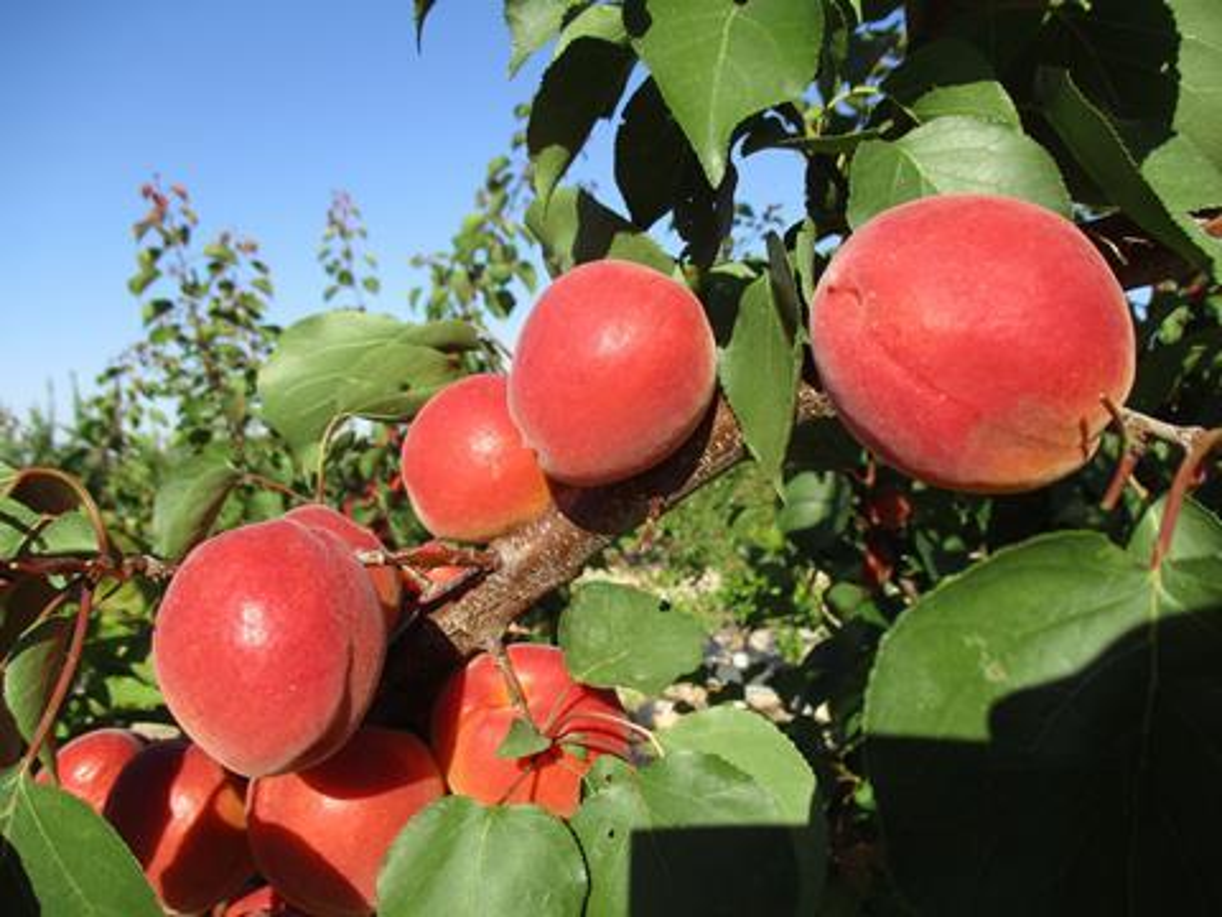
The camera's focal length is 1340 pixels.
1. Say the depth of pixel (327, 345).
About 0.343 meters
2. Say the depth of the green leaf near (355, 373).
About 0.341 meters
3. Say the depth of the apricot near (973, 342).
About 0.227 meters
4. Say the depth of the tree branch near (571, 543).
About 0.301 meters
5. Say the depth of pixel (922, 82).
About 0.270 meters
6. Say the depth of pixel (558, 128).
About 0.290 meters
